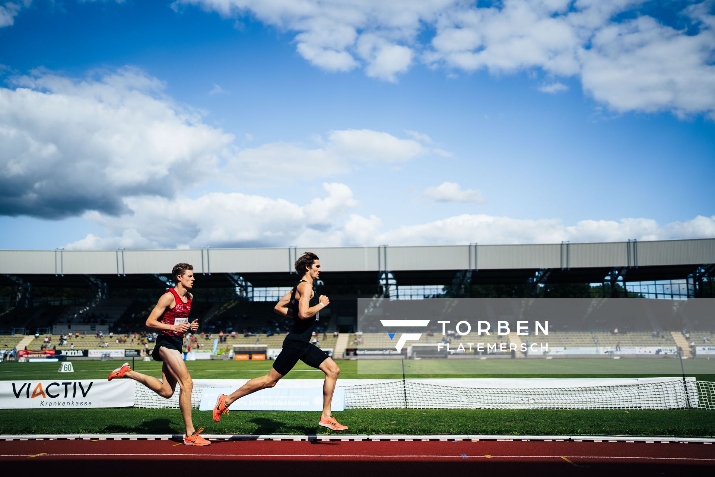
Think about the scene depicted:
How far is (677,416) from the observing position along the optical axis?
27.9 feet

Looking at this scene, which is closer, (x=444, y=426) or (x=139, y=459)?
(x=139, y=459)

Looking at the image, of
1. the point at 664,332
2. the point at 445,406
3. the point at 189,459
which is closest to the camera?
the point at 189,459

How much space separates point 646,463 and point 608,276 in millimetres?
46192

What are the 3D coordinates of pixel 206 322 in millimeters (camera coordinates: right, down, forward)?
(-15088, 8411, 48188)

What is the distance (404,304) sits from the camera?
47750mm

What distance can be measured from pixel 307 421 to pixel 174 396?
3.61m

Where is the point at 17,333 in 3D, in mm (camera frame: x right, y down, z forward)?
(-31321, 8735, 44344)

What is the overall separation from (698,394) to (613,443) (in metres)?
5.78

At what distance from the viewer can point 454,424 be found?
25.2 feet

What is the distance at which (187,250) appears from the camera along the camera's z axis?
141 ft

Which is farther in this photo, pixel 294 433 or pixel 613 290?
pixel 613 290

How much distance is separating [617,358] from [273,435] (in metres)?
32.7

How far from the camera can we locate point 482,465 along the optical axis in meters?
5.35

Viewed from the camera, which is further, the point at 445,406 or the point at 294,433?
the point at 445,406

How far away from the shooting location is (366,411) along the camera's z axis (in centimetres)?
926

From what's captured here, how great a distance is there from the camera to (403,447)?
614 centimetres

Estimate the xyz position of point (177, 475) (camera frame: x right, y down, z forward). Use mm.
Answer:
(-1867, 2454, 4988)

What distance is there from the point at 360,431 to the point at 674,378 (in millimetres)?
8290

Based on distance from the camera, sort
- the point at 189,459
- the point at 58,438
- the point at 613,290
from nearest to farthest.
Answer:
the point at 189,459, the point at 58,438, the point at 613,290

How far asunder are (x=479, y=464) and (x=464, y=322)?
33751 mm

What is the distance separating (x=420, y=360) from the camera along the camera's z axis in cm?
3241

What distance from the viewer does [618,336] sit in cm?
3781
